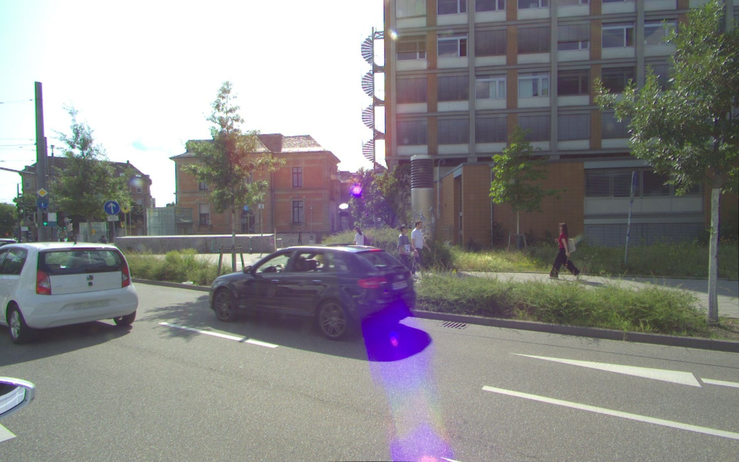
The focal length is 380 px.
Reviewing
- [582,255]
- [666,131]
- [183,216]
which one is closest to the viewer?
[666,131]

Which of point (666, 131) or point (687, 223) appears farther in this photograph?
point (687, 223)

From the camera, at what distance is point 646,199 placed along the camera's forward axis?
20029 mm

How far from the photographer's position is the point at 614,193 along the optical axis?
66.3 feet

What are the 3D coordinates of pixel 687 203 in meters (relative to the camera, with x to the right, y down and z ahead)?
(16.57, -1.74, 19.71)

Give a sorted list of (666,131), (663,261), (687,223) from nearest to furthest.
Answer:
(666,131), (663,261), (687,223)

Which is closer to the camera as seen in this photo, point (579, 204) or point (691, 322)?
point (691, 322)

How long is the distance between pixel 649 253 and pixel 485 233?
355 inches

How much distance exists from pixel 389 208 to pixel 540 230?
11563 millimetres

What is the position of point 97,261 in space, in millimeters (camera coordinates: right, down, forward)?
(-5101, 424, 7064)

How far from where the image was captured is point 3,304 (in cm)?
588

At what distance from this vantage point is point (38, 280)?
5.53m

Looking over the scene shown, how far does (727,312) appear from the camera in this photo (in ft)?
23.1

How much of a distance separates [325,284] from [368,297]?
81 centimetres

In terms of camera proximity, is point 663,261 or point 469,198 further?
point 469,198

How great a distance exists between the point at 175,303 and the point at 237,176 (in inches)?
166

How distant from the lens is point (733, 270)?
35.1 ft

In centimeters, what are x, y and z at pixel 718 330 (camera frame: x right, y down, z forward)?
(532, 136, 576)

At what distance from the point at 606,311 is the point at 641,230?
57.0ft

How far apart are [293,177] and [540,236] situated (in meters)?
33.2

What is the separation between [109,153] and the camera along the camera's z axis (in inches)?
717

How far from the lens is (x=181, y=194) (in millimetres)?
48563

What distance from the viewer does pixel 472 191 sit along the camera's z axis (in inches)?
837
